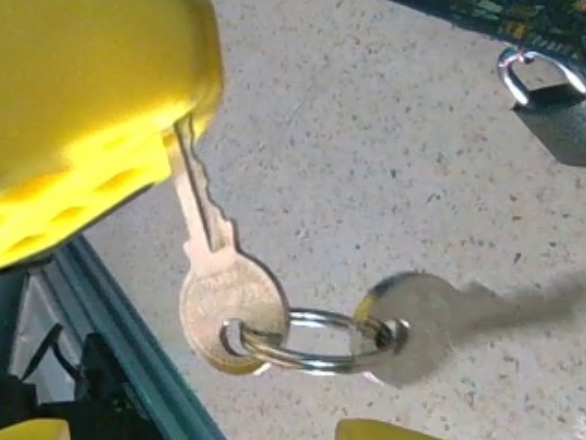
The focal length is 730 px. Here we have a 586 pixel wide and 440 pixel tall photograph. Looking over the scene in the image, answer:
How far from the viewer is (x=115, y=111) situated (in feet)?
0.292

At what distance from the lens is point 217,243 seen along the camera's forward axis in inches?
3.80

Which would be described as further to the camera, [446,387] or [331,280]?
[331,280]

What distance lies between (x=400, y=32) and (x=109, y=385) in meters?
0.361

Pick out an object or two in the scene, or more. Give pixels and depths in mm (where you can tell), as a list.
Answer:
- padlock (573,111): 232 mm
- ring (309,341)
- key (202,220): 96 mm

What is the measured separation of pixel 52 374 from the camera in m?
0.692

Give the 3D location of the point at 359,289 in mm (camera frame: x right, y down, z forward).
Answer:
(30, 32, 348)

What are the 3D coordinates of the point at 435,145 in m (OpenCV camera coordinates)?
(0.059, -0.032, 0.314)

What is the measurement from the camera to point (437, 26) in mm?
315

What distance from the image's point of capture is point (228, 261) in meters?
0.096

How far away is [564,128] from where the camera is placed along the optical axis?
24.0 cm

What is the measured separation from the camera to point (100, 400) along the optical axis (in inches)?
21.18

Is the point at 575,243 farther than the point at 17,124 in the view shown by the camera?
Yes

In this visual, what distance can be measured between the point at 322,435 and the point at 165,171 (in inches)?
10.82

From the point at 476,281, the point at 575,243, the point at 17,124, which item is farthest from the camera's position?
the point at 476,281

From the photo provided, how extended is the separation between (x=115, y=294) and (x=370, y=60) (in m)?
0.327

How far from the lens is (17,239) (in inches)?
4.46

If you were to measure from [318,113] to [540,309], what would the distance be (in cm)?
15.5
